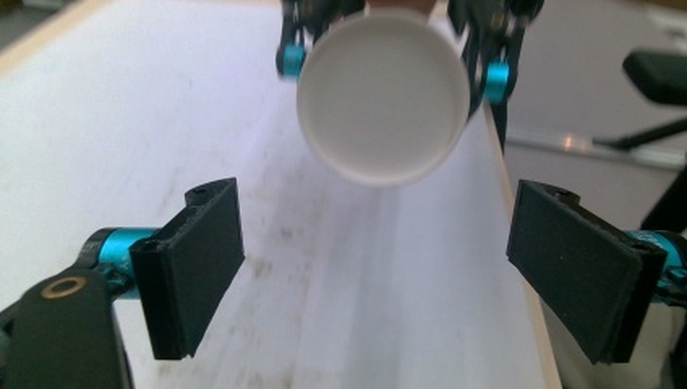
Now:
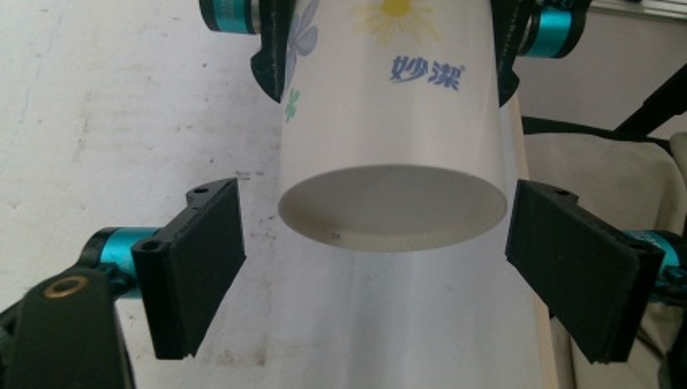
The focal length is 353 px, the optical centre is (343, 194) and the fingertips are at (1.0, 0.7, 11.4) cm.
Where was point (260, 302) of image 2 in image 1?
[291, 333]
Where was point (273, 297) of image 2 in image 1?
[303, 329]
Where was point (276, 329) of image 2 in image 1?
[304, 357]
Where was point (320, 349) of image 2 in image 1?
[341, 379]
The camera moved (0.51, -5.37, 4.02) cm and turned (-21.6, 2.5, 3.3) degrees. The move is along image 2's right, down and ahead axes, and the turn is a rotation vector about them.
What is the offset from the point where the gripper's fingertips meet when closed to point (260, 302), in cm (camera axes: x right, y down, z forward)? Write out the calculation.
Same point in image 1: (291, 333)
Lens distortion: small
With the camera's turn undone = (291, 333) rotated by (21.6, -2.5, -3.3) degrees = (283, 197)
Shift in y = 197 − 302 = -105 px
Pixels from centre = 197 − 194 = 3 px
Depth = (focal length × move down − pixels from centre × move ahead) / shift = (353 × (-5.37) − 3 × 4.02) / (-105) = (-1895.61 − 12.06) / (-105) = -1907.67 / (-105) = 18.2 cm
Right of the camera = (x − centre x) × depth / focal length = (260 − 343) × 18.2 / 353 = -4.3 cm
Down from the camera = (y − centre y) × depth / focal length = (302 − 194) × 18.2 / 353 = 5.6 cm
From the fingertips = (right, down, depth) − fingertips = (-4.3, 5.6, 18.2) − (1.0, 0.7, 11.4) = (-5.3, 4.9, 6.8) cm
Between the fingers? no
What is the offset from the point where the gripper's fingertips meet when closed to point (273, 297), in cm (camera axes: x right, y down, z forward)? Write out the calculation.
Same point in image 1: (303, 329)
Lens distortion: small
With the camera's turn undone = (303, 329) rotated by (21.6, -2.5, -3.3) degrees = (294, 193)
Shift in y = 193 − 297 = -104 px
Pixels from centre = 193 − 194 = -1 px
Depth = (focal length × move down − pixels from centre × move ahead) / shift = (353 × (-5.37) − (-1) × 4.02) / (-104) = (-1895.61 − (-4.02)) / (-104) = -1891.59 / (-104) = 18.2 cm
Right of the camera = (x − centre x) × depth / focal length = (273 − 343) × 18.2 / 353 = -3.6 cm
Down from the camera = (y − centre y) × depth / focal length = (297 − 194) × 18.2 / 353 = 5.3 cm
From the fingertips = (right, down, depth) − fingertips = (-3.6, 5.3, 18.2) − (1.0, 0.7, 11.4) = (-4.6, 4.6, 6.8) cm
Between the fingers? no
